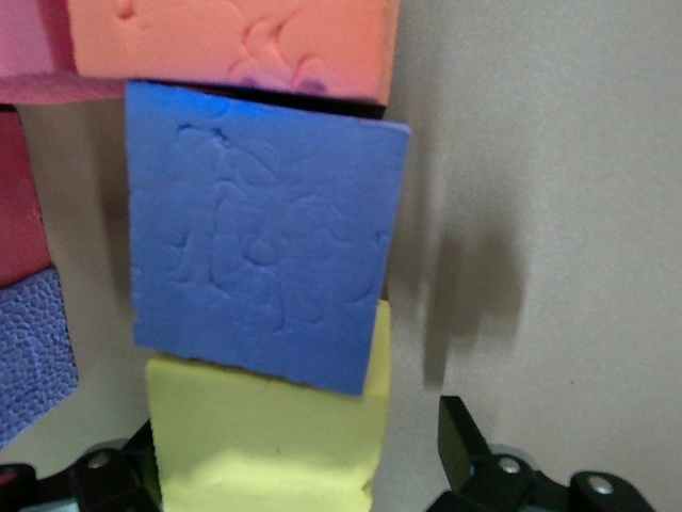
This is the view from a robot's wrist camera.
Query: I'd like the distance from the camera to the yellow block near (268, 442). Give it in inches. Number only.
Result: 4.3
Query: Give the 3D distance separating pixel (240, 434) and the yellow block near (268, 442). Give it in inches. Number only.
Result: 0.3
Query: Give me the depth of pixel (240, 434). Give it in inches. Number only.
Result: 4.3
Query: Compared to pixel (163, 251), how much farther from the lens is pixel (515, 150) (inches)? Number only.
Result: 1.4
Query: depth of pixel (297, 128)
Give it in inches. Number only.
Result: 3.2
Query: Estimate the true distance between pixel (297, 128) and pixel (60, 384). Give it in inches. Number only.
Result: 6.6
